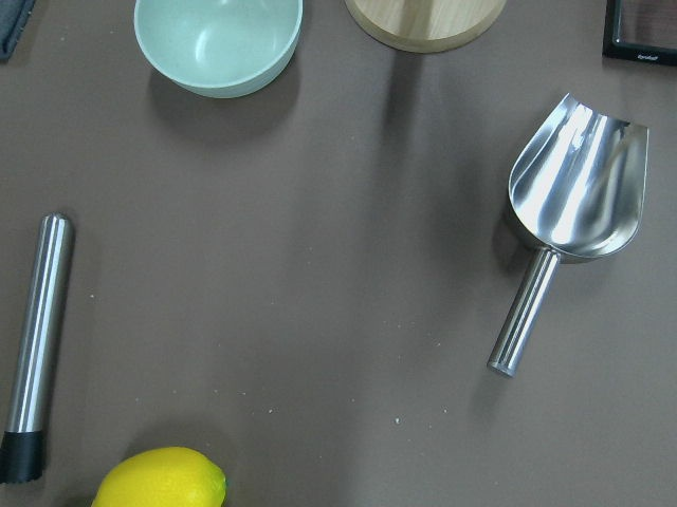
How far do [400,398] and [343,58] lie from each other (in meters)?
0.292

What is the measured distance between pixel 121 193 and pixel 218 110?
11.0cm

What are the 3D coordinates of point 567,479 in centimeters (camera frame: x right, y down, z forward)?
(16.6, 16.6, 35.6)

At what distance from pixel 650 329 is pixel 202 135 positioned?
1.292 ft

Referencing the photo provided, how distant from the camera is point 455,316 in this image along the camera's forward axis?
38.3 cm

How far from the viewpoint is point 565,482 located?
1.167 ft

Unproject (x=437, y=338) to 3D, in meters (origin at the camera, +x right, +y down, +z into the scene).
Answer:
(0.076, 0.067, 0.380)

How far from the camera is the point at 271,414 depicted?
1.235ft

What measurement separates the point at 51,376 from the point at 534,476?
381 mm

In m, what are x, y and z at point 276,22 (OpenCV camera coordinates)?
(-0.055, -0.198, 0.422)

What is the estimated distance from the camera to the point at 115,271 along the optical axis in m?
0.405

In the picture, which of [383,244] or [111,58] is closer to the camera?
[383,244]

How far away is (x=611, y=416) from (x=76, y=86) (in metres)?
0.523

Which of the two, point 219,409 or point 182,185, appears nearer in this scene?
point 219,409

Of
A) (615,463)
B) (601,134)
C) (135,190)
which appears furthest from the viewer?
(135,190)

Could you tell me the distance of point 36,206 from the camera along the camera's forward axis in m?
0.420

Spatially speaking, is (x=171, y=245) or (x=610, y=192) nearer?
(x=610, y=192)

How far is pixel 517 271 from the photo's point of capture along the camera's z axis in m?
0.387

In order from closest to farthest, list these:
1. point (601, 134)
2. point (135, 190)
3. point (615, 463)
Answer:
point (615, 463) → point (601, 134) → point (135, 190)

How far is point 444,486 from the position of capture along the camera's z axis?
360 mm

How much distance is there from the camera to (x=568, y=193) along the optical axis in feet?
1.223

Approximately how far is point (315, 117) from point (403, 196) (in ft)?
0.339

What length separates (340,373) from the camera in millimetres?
379
